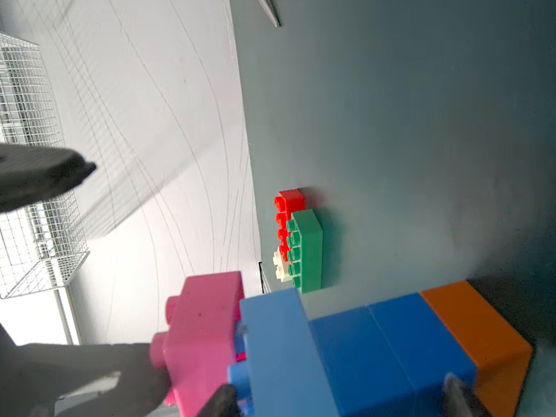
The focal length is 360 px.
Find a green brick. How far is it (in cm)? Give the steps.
Location: (305, 227)
Endpoints: (303, 210), (308, 291)
Size in pixels = √((308 − 303)² + (291 − 210)²) = 81 px
True size ≈ 6.5 cm
Distance from the camera = focal length × true size / size in pixels = 360 × 6.5 / 81 = 28.9 cm
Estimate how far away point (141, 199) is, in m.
0.85
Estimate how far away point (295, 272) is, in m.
0.32
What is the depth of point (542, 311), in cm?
9.7
